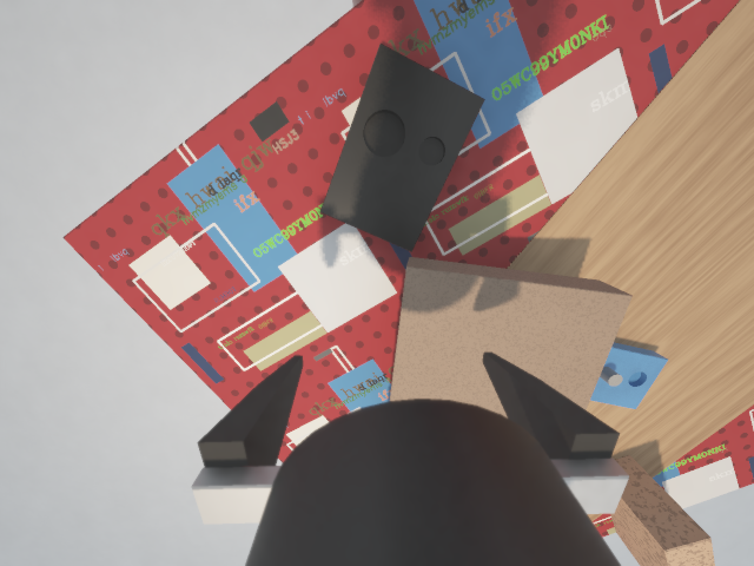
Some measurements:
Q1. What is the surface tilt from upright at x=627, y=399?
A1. 90°

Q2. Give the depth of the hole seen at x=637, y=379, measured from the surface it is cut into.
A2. 0.5 cm

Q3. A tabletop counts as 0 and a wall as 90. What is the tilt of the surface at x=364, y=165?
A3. 0°

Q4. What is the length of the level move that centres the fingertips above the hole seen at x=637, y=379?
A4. 20.8 cm

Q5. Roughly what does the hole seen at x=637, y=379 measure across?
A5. 1.4 cm

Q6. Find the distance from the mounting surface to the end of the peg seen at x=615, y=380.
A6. 1.0 cm

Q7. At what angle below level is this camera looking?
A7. 72°

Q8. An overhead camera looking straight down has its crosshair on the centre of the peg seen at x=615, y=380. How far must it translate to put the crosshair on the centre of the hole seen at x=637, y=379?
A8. 2.9 cm

